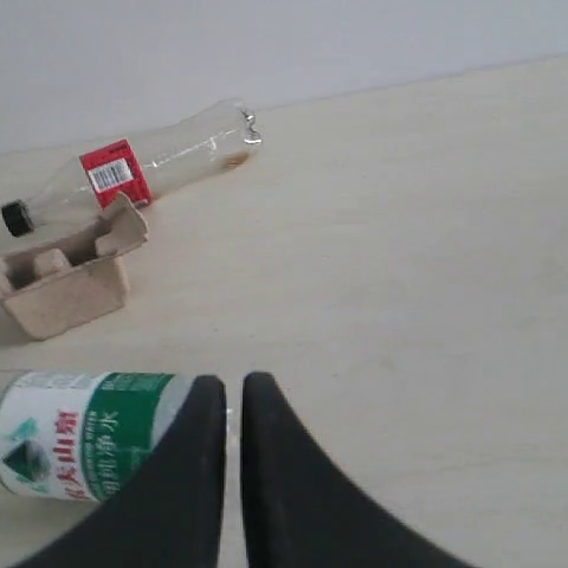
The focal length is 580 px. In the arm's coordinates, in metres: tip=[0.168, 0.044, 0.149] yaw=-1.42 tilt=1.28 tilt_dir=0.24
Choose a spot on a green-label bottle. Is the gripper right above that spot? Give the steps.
Green-label bottle: at (53, 444)
Spot straight below the gripper: below the image
Error right in the image ≈ -0.120 m
Error up in the image ≈ 0.093 m
Image right, in the arm's axes = (cos(yaw), sin(yaw)) = (cos(-1.42), sin(-1.42)) = (0.150, -0.989)
Image up, in the arm's axes = (-sin(yaw), cos(yaw)) = (0.989, 0.150)
Move = error right × image right + error up × image up = -0.120 × (0.150, -0.989) + 0.093 × (0.989, 0.150) = (0.074, 0.133) m
Target = tip + move = (0.168, 0.044) + (0.074, 0.133) = (0.242, 0.177) m
Length of the move = √(0.074² + 0.133²) = 0.152 m
Lined up (within 0.02 m)? 0.152 ≥ 0.02, so no
